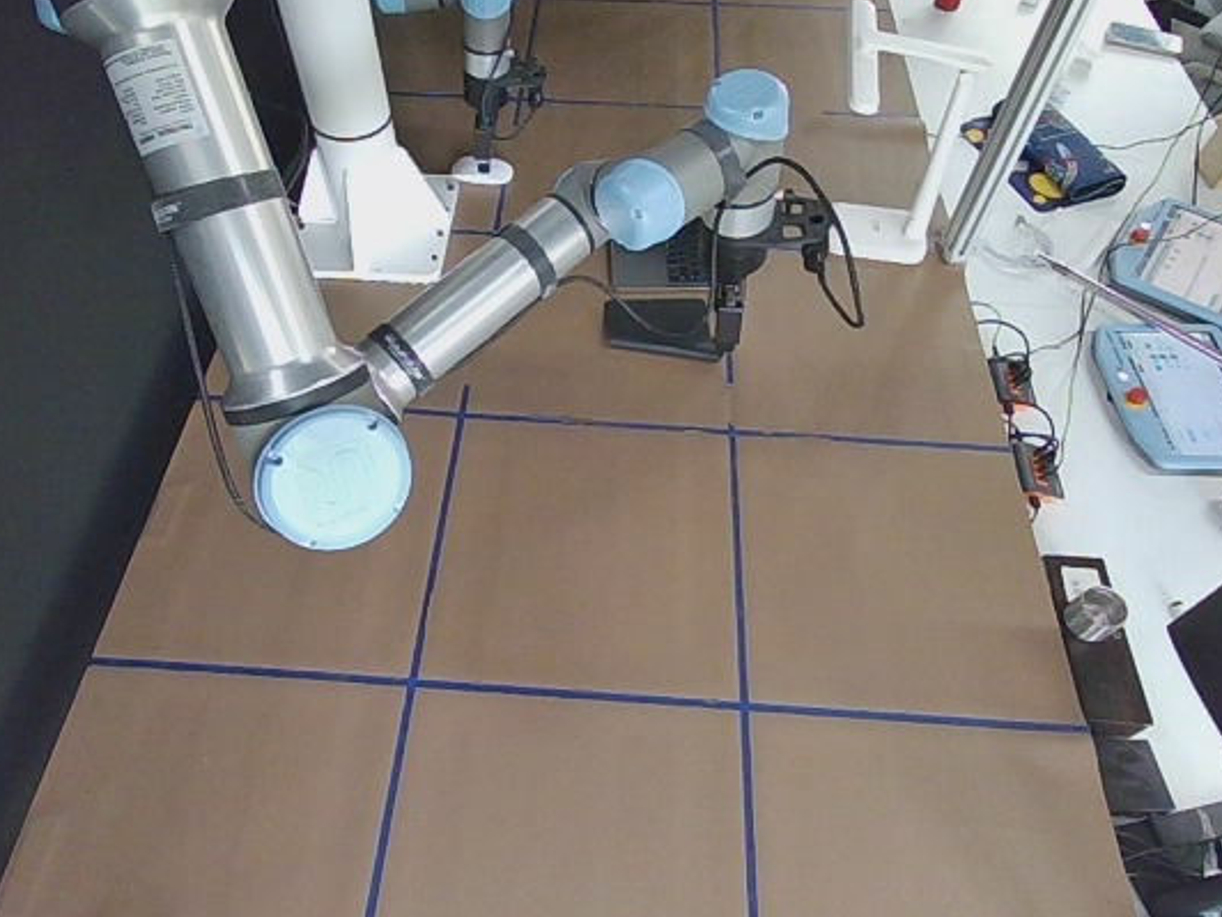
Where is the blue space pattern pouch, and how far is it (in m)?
(1057, 166), 1.715 m
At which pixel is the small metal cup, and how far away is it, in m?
(1096, 612), 1.082 m
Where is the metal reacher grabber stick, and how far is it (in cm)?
(1027, 244), 161.8 cm
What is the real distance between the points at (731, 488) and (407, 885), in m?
0.633
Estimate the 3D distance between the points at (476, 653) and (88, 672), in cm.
47.4
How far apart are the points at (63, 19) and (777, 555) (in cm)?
93.0
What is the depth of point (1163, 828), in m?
1.014
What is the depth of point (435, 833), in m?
0.930
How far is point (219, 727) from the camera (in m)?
0.994
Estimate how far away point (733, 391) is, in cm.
128.3
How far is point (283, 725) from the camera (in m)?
0.994
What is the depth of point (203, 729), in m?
0.991
